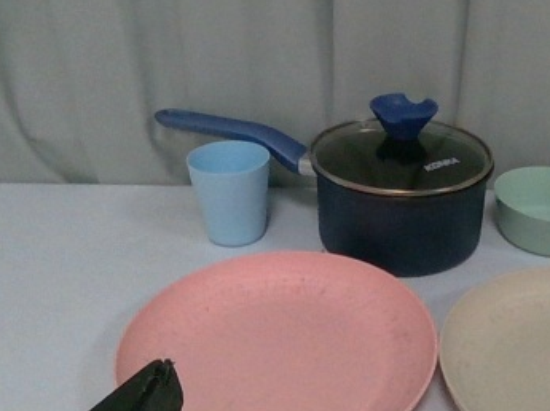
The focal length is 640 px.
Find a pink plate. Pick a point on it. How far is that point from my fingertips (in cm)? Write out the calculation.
Where the fingertips would meet: pixel (423, 366), depth ≈ 10.2 cm
Pink plate: pixel (302, 354), depth ≈ 48.4 cm
Ahead = object depth − fingertip depth = 48.4 − 10.2 = 38.2 cm
Right of the fingertips ≈ -5.9 cm
Down from the fingertips ≈ 7.2 cm
Distance = √(ahead² + right² + down²) = √(38.2² + (-5.9)² + 7.2²) = 39.3 cm
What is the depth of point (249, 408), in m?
0.432
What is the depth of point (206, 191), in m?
0.579
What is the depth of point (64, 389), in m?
0.450
